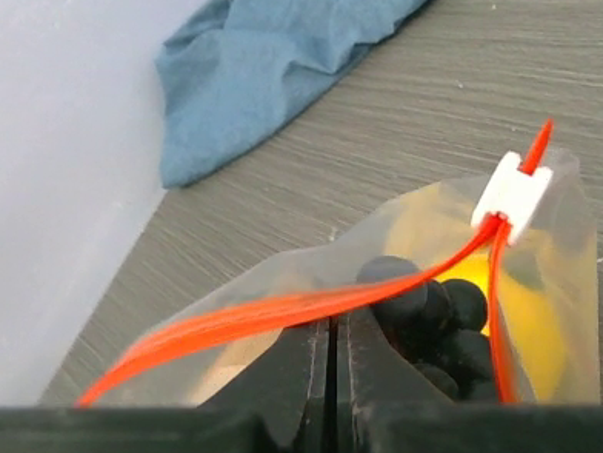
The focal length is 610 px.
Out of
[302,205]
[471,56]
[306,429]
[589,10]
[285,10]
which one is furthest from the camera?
[285,10]

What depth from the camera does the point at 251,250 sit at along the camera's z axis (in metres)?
0.505

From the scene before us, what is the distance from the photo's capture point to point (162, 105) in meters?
0.670

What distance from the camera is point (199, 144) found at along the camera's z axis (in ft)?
1.932

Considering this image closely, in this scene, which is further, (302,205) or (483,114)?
(302,205)

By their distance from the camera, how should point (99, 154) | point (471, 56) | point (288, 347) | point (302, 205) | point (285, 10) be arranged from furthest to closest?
point (99, 154), point (285, 10), point (302, 205), point (471, 56), point (288, 347)

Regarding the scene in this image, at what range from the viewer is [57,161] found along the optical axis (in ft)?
2.027

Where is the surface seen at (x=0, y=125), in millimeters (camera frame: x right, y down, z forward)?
(-278, -93, 578)

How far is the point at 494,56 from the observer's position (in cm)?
43.1

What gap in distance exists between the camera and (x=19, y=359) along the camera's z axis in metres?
0.651

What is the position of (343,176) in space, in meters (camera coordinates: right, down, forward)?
(0.034, -0.039, 0.475)

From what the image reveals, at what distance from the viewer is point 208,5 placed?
661 mm

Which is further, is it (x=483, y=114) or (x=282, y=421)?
(x=483, y=114)

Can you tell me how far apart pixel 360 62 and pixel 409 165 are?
13.5 centimetres

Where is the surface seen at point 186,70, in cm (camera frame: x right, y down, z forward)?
(-11.5, -15.9, 62.5)

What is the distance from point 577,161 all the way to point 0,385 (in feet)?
1.970

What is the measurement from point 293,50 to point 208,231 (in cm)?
17.8

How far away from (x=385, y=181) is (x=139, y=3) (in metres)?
0.345

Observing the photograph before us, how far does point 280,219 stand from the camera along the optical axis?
0.500 meters

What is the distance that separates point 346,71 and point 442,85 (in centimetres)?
10.4

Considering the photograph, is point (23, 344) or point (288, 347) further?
point (23, 344)

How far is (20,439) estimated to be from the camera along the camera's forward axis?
1.36 inches

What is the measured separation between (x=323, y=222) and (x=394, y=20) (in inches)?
7.05
